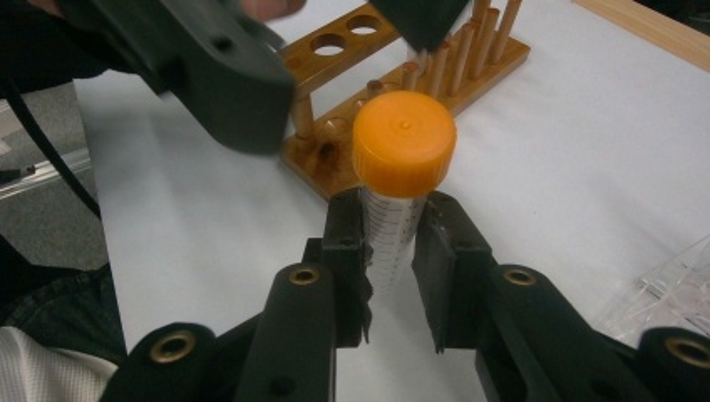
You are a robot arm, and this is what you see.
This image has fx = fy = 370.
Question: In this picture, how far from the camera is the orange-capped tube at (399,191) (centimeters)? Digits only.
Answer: 6.4

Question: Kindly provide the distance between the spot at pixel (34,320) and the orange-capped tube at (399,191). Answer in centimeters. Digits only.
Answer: 34.4

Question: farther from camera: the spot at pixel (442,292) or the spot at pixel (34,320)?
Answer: spot at pixel (34,320)

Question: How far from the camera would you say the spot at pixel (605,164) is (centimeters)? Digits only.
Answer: 26.8

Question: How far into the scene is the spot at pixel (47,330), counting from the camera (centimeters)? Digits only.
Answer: 27.4

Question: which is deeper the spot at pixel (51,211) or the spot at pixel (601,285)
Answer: spot at pixel (51,211)

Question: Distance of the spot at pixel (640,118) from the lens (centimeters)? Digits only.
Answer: 29.4

